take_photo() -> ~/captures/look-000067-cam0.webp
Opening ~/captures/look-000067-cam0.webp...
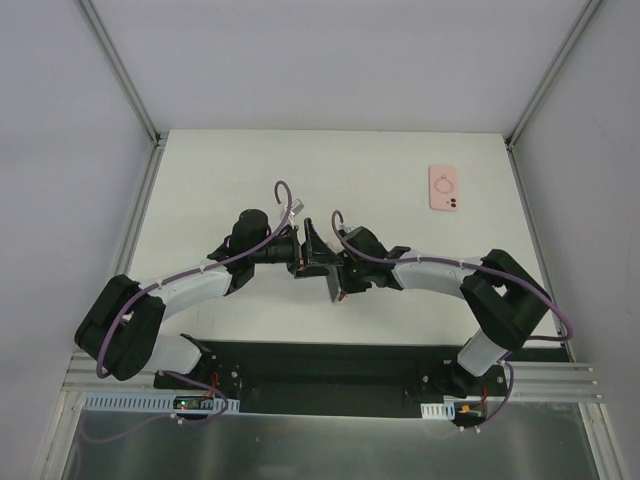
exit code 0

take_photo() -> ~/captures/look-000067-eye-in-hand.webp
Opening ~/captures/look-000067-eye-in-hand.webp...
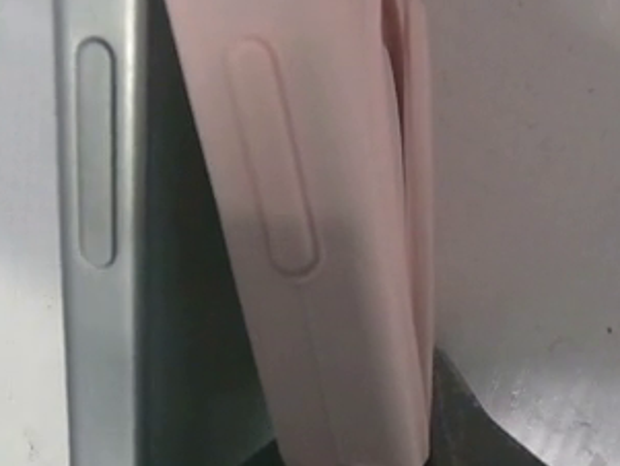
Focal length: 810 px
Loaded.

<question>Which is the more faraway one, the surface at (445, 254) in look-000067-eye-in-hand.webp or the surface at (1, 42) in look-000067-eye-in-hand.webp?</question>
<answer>surface at (1, 42) in look-000067-eye-in-hand.webp</answer>
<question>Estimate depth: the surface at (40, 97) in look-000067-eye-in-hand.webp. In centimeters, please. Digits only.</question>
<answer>17.1</answer>
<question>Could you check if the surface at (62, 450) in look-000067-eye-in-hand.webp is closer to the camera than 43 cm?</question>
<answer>yes</answer>
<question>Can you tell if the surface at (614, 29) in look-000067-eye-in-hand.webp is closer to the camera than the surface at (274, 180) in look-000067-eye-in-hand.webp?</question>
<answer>no</answer>
